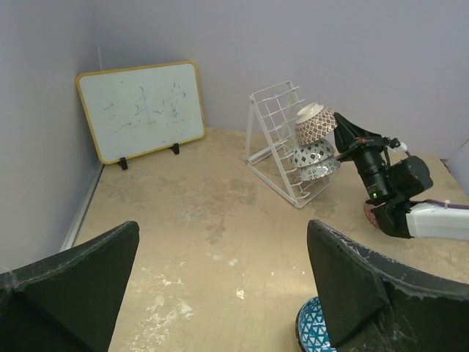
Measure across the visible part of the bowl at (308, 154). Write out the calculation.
Actual size ≈ 4.6 cm
Edge pixels: (308, 144), (314, 163)
Apparent size = √((314 - 308)² + (163 - 144)²) = 20 px
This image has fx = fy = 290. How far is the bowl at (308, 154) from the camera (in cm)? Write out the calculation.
Depth = focal length · actual size / apparent size = 290 · 4.6 / 20 = 66.7 cm
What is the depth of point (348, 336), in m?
0.096
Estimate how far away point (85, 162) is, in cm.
68.9
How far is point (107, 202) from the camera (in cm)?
64.9
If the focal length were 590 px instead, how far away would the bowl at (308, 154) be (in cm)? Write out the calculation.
Depth = focal length · actual size / apparent size = 590 · 4.6 / 20 = 135.7 cm
